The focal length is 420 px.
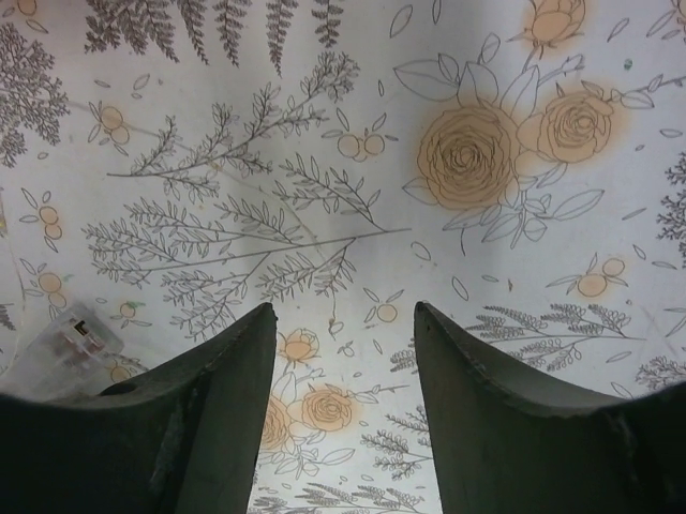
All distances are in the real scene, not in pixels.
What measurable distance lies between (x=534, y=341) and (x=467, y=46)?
0.129m

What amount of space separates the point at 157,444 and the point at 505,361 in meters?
0.070

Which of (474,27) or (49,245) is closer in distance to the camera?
(474,27)

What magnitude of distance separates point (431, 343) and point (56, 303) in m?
0.202

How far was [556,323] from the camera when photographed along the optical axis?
0.187 meters

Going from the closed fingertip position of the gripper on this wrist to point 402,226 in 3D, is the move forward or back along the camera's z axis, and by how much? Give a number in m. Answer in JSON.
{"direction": "forward", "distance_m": 0.032}

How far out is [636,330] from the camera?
7.22 inches

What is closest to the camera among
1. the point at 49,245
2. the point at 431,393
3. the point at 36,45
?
the point at 431,393

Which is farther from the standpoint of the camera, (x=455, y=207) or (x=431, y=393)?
(x=455, y=207)

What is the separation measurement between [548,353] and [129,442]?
0.609ft

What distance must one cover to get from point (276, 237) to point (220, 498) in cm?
12.1

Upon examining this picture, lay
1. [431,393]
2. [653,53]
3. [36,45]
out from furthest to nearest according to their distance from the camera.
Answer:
[36,45], [653,53], [431,393]

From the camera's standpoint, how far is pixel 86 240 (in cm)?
20.4

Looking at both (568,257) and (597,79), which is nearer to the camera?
(597,79)

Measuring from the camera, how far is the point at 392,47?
160mm

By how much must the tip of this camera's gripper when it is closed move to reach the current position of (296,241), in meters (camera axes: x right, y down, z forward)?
(-0.021, -0.028, 0.041)

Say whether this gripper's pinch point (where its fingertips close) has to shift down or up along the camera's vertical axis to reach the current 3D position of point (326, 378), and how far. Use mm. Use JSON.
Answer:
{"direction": "down", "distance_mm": 40}

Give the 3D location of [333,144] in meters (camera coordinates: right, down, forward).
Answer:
(-0.006, -0.049, 0.174)

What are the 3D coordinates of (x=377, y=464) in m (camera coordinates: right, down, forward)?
(0.017, 0.109, 0.225)

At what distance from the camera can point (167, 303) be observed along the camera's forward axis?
209 mm

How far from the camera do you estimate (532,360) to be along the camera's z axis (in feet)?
0.637

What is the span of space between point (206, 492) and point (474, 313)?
0.142m

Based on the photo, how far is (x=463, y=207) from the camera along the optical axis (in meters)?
0.175

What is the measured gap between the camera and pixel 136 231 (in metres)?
0.199

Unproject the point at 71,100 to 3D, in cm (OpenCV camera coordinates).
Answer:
(-12.1, -7.1, 18.2)

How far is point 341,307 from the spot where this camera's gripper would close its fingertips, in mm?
48

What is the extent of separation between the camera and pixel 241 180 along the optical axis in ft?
0.604
